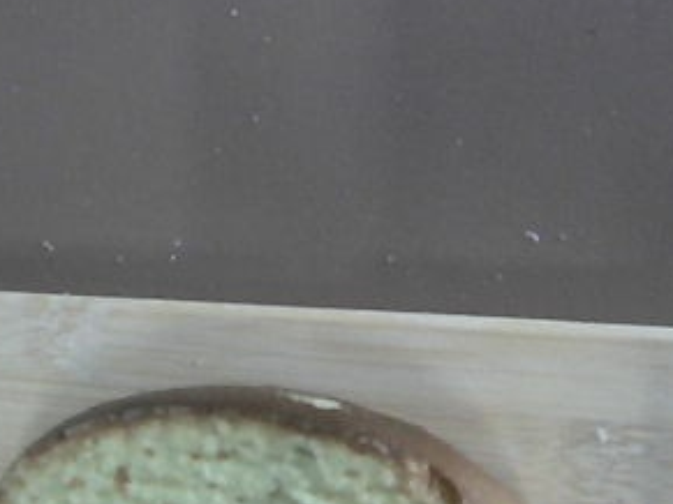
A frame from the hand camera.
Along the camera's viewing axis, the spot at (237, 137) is 24 centimetres out.
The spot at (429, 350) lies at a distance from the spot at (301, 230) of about 4 centimetres.
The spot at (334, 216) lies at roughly 23 centimetres from the camera.
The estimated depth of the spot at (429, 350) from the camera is 21 centimetres.
